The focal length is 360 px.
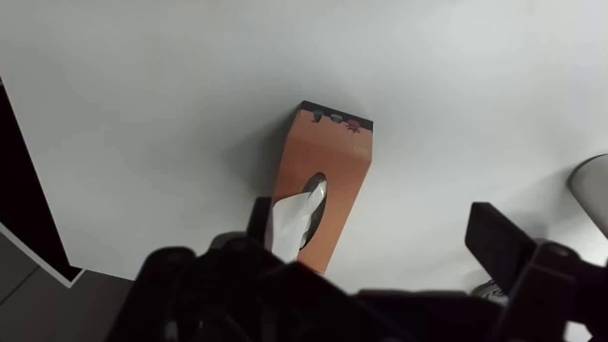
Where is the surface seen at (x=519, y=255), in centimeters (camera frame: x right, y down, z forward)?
(7.4, 2.9, 12.5)

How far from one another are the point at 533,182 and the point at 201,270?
625 mm

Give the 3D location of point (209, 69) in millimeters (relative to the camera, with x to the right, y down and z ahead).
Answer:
(-148, -158, 566)

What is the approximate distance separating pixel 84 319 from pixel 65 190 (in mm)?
993

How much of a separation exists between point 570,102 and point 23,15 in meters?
0.826

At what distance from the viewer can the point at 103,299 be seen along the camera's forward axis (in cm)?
157.5

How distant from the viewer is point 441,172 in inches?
23.79

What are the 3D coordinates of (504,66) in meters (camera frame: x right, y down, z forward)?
(0.274, -0.142, 0.496)

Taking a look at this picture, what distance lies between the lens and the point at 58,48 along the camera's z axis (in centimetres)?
58.8

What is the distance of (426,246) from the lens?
2.305ft

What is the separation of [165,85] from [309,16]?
0.861 feet

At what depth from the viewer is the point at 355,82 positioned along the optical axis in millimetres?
540

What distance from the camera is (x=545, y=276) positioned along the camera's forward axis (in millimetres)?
95

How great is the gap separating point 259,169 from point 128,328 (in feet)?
1.908

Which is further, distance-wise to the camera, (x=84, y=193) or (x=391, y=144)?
(x=84, y=193)

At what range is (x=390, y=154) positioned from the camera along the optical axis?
0.600 metres

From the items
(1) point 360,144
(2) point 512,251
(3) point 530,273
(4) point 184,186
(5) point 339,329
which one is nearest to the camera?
(5) point 339,329

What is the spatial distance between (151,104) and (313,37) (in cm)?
30.1

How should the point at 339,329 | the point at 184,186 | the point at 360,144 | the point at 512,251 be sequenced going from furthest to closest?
1. the point at 184,186
2. the point at 360,144
3. the point at 512,251
4. the point at 339,329

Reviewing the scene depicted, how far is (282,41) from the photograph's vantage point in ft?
1.717

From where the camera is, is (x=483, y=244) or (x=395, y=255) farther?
(x=395, y=255)

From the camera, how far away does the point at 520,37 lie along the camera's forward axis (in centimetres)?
47.2
